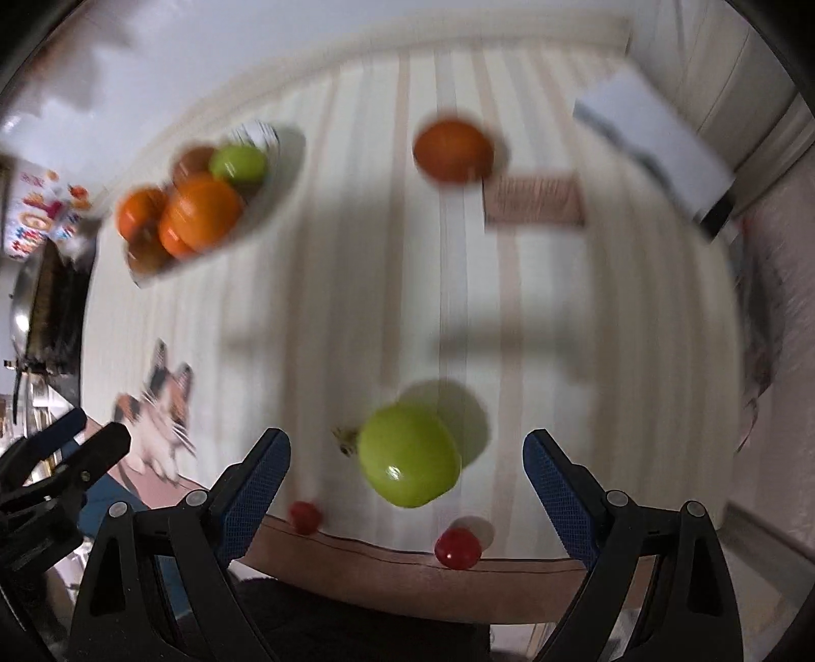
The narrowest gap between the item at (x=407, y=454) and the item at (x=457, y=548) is 3 cm.
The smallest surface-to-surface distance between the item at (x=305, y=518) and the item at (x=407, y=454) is 8 cm.
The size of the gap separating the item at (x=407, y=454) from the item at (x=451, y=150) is 14 cm.
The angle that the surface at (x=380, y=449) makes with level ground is 22 degrees.
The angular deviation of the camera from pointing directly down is 17 degrees.
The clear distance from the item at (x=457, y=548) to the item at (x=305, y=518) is 9 cm.
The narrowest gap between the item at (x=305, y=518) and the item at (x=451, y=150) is 24 cm.
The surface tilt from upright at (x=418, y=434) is 62 degrees.
